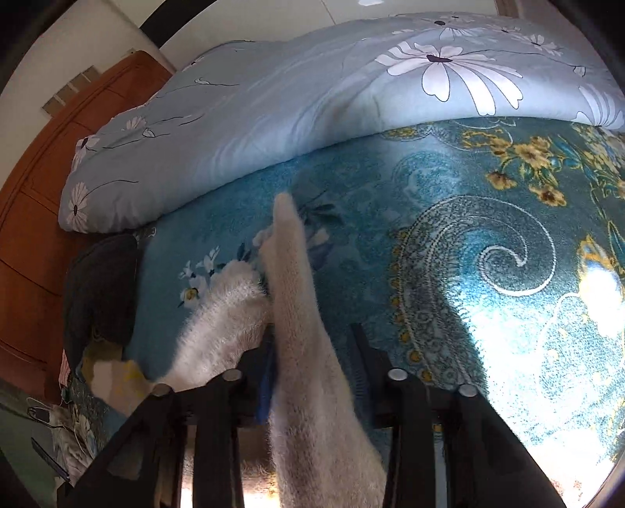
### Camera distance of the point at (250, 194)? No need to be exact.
That's 0.32 m.

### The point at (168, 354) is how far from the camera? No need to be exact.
About 0.27 m from the camera.

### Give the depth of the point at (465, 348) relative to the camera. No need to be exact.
Depth: 0.13 m.

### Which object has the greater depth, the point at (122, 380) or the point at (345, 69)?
It's the point at (345, 69).

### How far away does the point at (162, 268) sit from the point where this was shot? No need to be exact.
0.36 m.

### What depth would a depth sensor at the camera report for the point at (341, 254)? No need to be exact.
Maybe 0.21 m.

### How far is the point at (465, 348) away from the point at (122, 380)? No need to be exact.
Roughly 0.40 m.

